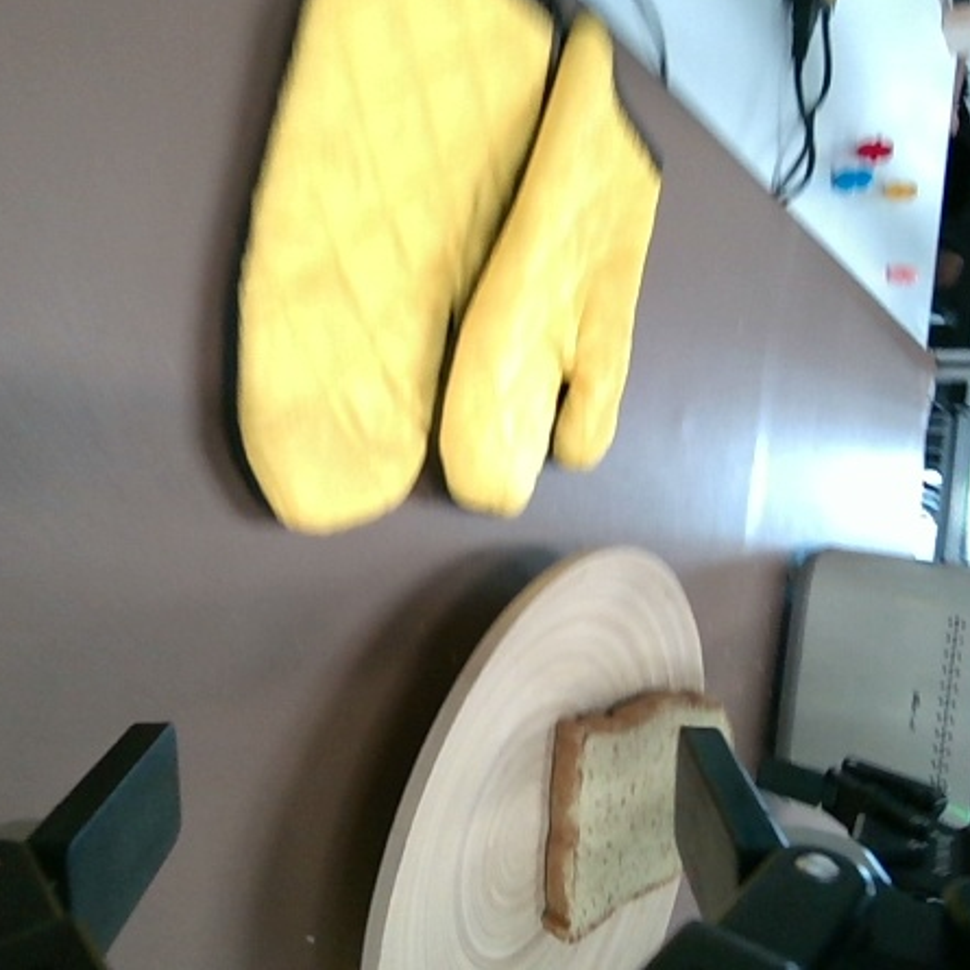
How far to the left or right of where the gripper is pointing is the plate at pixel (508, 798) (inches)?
right 0.9 in
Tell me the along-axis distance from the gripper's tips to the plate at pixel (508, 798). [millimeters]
approx. 222 mm
